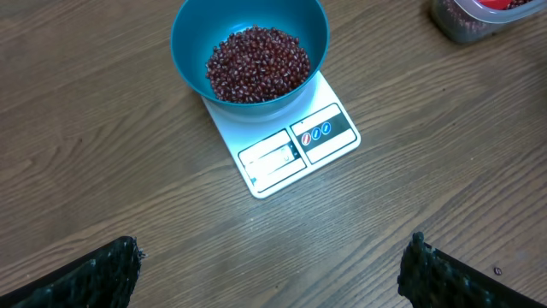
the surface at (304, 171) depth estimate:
339mm
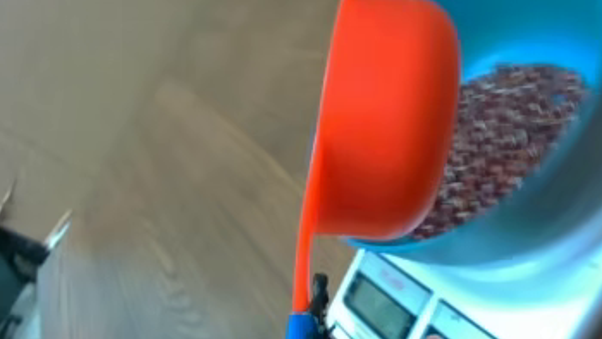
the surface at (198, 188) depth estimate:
668mm
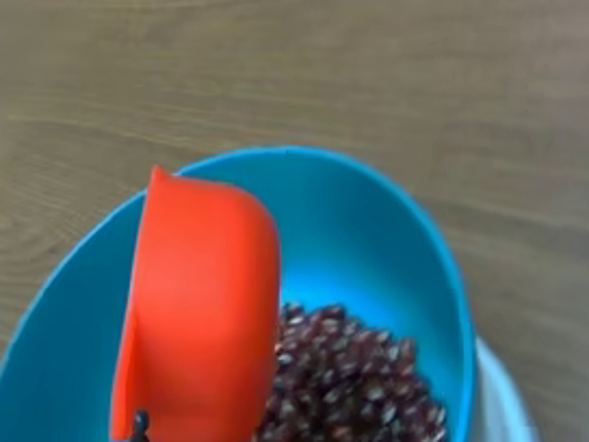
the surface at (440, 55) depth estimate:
387mm
